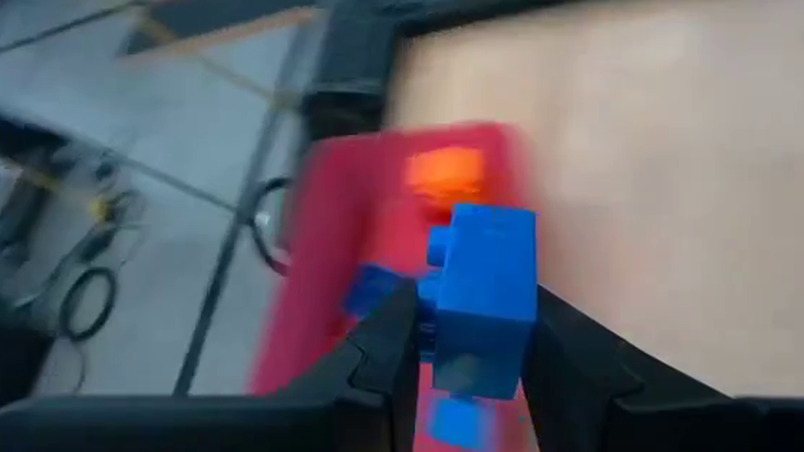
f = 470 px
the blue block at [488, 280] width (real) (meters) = 0.019
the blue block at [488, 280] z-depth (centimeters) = 9.1
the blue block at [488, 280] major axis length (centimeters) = 4.2
